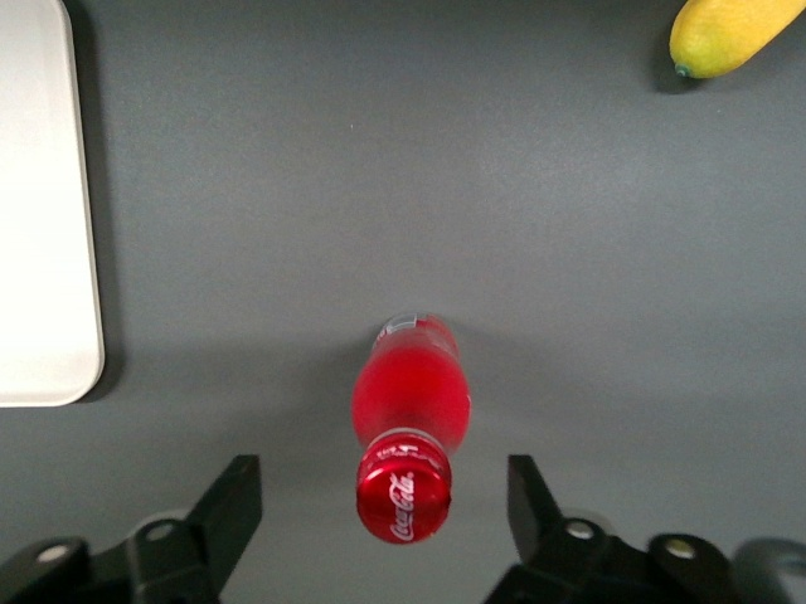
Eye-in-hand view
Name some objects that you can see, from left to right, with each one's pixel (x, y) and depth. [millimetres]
1. white tray: [52, 344], 312 mm
2. red Coca-Cola bottle: [412, 400], 167 mm

